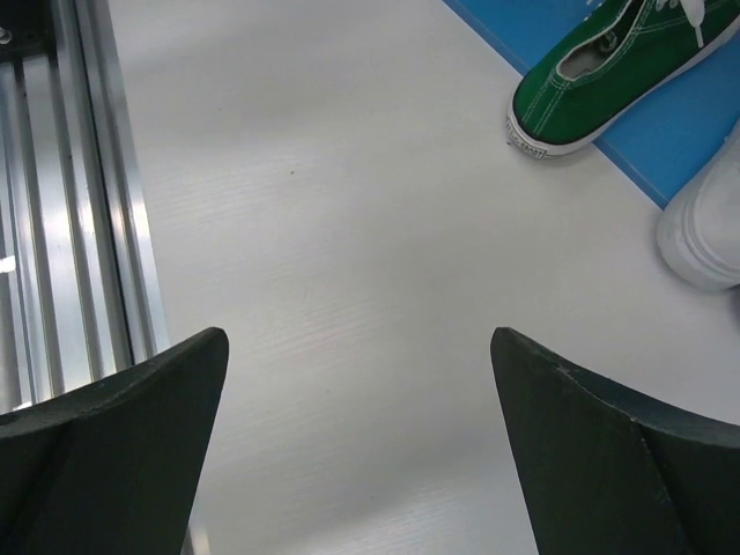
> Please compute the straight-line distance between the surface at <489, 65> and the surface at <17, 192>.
approximately 15.7 inches
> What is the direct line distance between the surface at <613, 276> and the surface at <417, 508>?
approximately 8.5 inches
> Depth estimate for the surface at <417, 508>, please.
approximately 11.9 inches
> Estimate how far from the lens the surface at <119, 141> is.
approximately 14.6 inches
